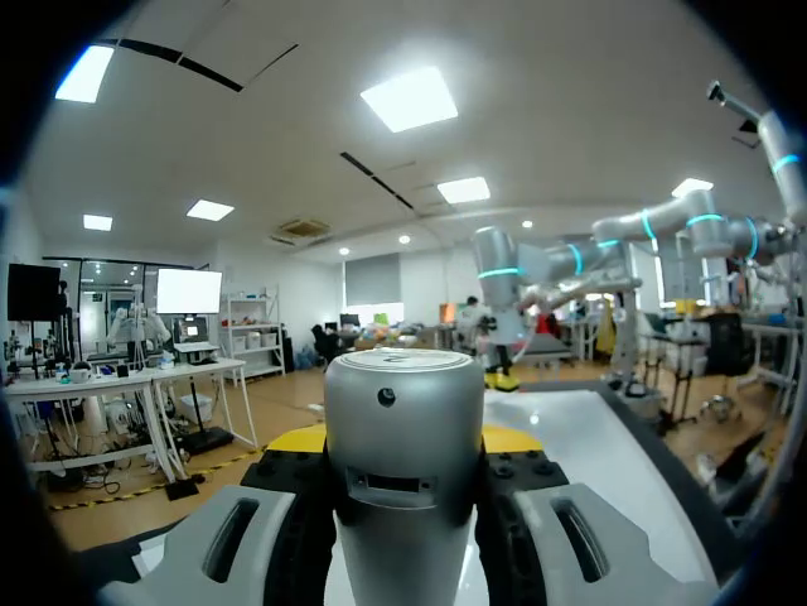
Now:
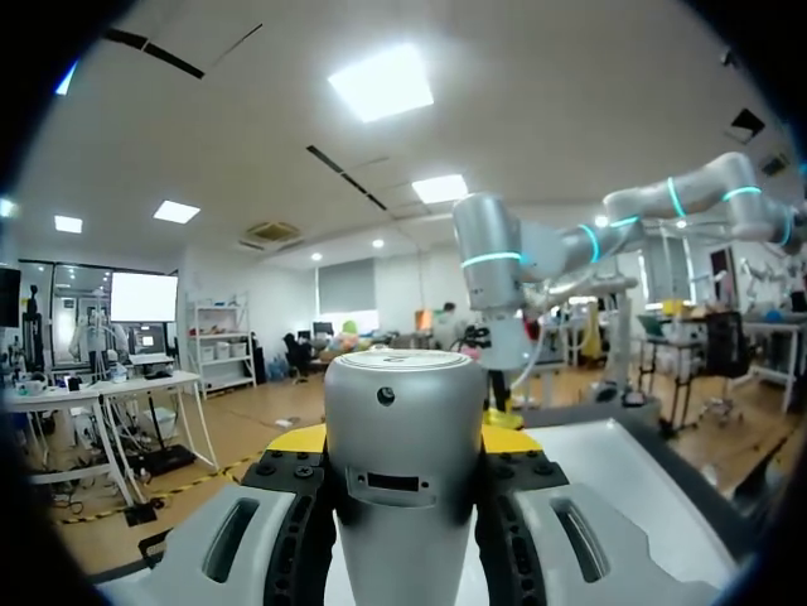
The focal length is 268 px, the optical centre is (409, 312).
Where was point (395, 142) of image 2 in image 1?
[422, 149]
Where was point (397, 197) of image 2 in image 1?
[423, 197]
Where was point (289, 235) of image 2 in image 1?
[319, 231]
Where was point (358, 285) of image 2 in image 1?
[385, 279]
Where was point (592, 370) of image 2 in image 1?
[605, 364]
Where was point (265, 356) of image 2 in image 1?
[294, 346]
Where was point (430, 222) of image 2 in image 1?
[454, 221]
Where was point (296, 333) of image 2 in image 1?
[324, 325]
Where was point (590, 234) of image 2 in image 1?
[576, 252]
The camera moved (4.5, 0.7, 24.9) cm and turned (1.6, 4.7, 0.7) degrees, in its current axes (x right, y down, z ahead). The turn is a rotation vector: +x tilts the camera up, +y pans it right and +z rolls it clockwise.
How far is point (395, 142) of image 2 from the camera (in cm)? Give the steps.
Same point in image 1: (422, 149)
Lens distortion: too large to triangulate
Depth ≈ 211.0 cm
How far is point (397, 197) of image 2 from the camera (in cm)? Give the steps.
Same point in image 1: (423, 197)
Lens distortion: small
Corrected for the turn = (423, 197) rotated by (-1.6, -4.7, -0.7) degrees = (400, 206)
Shift in y = 206 − 197 = 9 px, too small to triangulate
Depth ≈ 328.0 cm
